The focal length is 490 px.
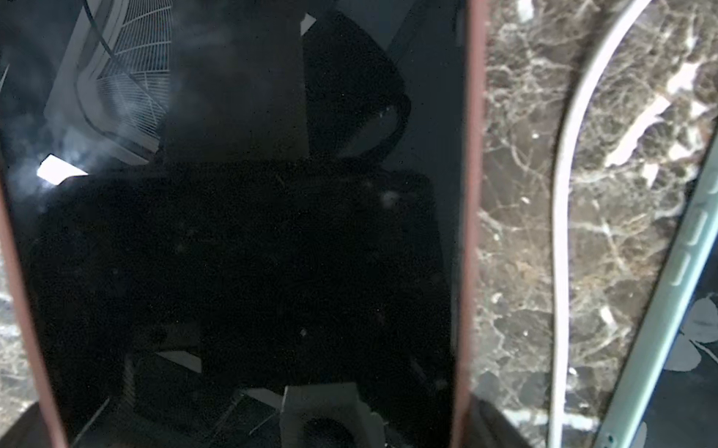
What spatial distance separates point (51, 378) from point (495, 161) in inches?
5.23

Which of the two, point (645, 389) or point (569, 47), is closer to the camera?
point (569, 47)

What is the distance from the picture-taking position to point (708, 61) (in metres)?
0.174

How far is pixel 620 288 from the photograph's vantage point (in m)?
0.195

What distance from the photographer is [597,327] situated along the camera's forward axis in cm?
19.8

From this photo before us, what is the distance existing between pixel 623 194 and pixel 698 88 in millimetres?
38

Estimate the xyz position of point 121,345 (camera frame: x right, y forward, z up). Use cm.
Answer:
(-4.1, 8.2, -1.9)

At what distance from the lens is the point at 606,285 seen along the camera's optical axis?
193mm

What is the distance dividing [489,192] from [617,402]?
9.3cm

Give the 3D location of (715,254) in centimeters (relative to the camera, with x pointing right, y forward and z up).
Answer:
(11.1, 18.8, -0.6)

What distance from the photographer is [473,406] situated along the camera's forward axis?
0.101 metres

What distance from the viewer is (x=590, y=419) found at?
0.212 metres

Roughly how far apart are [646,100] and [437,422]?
0.128 metres

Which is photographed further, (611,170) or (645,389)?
(645,389)

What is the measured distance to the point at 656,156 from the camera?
0.592ft

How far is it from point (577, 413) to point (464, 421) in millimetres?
124

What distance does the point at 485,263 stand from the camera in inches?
6.90

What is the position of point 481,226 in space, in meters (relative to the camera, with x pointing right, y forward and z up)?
(0.037, 0.170, 0.001)

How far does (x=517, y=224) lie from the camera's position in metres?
0.174

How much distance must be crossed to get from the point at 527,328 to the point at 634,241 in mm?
45
